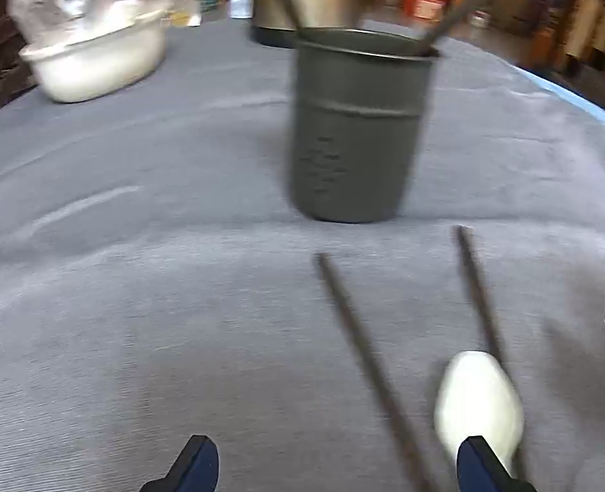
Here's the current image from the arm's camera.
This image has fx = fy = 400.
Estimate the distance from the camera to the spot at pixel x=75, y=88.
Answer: ~0.354 m
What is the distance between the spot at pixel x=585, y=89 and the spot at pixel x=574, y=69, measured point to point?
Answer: ~0.349 m
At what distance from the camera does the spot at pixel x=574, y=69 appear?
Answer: ~2.399 m
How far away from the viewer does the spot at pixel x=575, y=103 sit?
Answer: ~0.429 m
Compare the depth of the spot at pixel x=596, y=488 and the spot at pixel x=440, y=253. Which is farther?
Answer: The spot at pixel x=440, y=253
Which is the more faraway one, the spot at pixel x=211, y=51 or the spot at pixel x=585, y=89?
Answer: The spot at pixel x=585, y=89
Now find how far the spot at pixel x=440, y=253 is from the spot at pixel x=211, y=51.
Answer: ~0.403 m
